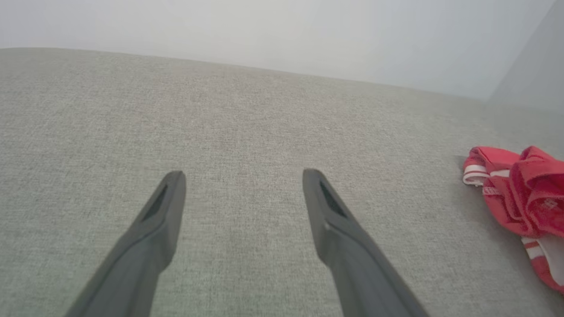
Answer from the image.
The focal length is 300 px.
From the camera's viewpoint, the farther of the surface at [237, 176] and the surface at [277, 25] is the surface at [277, 25].
Of the surface at [125, 265] and the surface at [142, 128], the one with the larger depth is the surface at [142, 128].
The distance between the lens and the surface at [214, 30] is 55.9 centimeters.
From the viewpoint, the surface at [166, 45] is farther than the surface at [115, 280] by approximately 50.0 centimeters.
The 3D distance between the surface at [166, 45] and the surface at [142, 128] comes to 38.7 centimeters.
The surface at [214, 30] lies at a distance from the surface at [125, 265] of about 57.4 centimeters.
